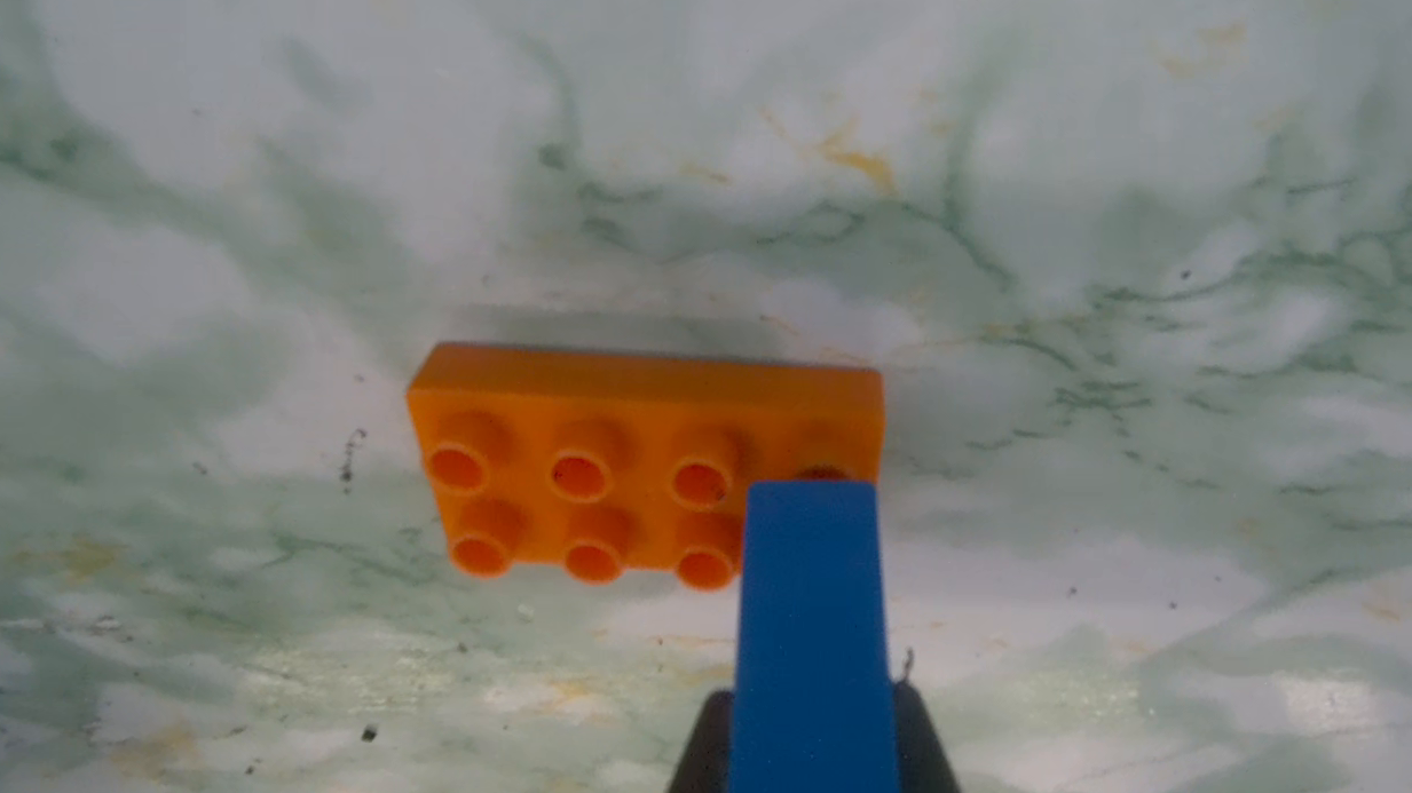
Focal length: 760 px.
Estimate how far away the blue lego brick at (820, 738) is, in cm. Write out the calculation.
Actual size ≈ 1.5 cm
Edges: (731, 738), (896, 738)
Size in pixels = 896 − 731 = 165 px
Depth = focal length × actual size ÷ size in pixels = 760 × 1.5 ÷ 165 = 6.9 cm
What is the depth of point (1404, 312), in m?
0.101
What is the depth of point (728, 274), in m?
0.101
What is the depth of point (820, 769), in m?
0.069
